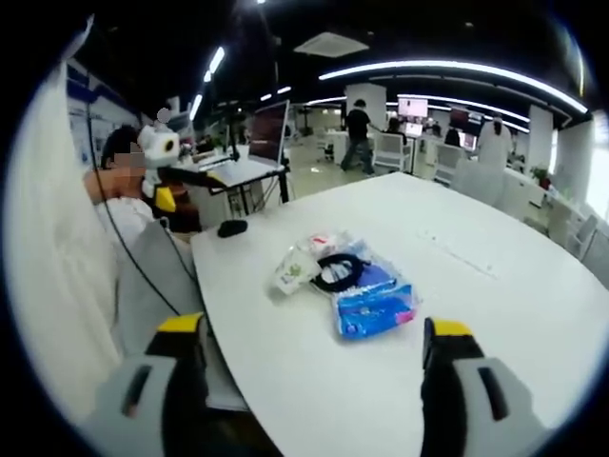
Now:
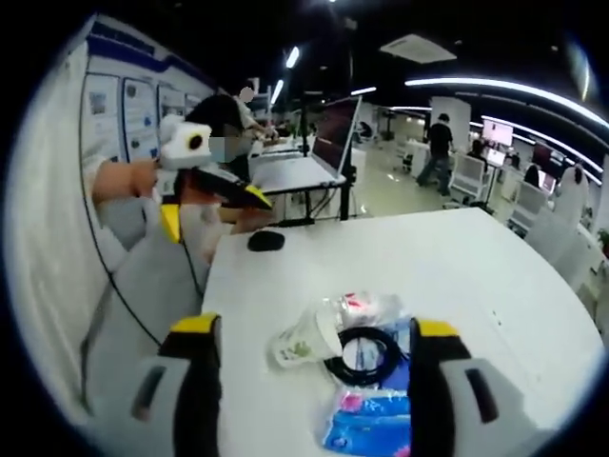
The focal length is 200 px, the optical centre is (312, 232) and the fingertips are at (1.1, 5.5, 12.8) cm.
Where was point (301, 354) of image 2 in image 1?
[296, 274]
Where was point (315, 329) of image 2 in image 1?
[300, 252]
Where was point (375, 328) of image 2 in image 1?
[338, 254]
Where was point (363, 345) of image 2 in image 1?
[334, 267]
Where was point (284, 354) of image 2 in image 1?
[284, 279]
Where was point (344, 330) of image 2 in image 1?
[317, 262]
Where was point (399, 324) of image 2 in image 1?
[354, 248]
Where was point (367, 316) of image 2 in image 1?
[329, 246]
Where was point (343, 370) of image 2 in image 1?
[327, 286]
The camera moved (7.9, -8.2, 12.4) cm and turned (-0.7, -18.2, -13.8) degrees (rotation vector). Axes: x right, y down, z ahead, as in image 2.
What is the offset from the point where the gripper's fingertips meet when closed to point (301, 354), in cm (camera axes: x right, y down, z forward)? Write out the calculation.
Match in image 1: (296, 274)
Lens distortion: too large to triangulate
Estimated depth ≈ 22.3 cm
Right of the camera ≈ -1.5 cm
Down from the camera ≈ 15.8 cm
From the fingertips = (right, down, depth) - fingertips = (-1.5, 15.8, 22.3) - (1.1, 5.5, 12.8) = (-2.6, 10.3, 9.5) cm
Between the fingers? no
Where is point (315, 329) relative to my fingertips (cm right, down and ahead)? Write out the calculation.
Match in image 1: (300, 252)
Lens distortion: too large to triangulate
Estimated depth ≈ 22.8 cm
Right of the camera ≈ 0.4 cm
Down from the camera ≈ 12.0 cm
From the fingertips = (right, down, depth) - fingertips = (0.4, 12.0, 22.8) - (1.1, 5.5, 12.8) = (-0.7, 6.5, 10.0) cm
Between the fingers? no
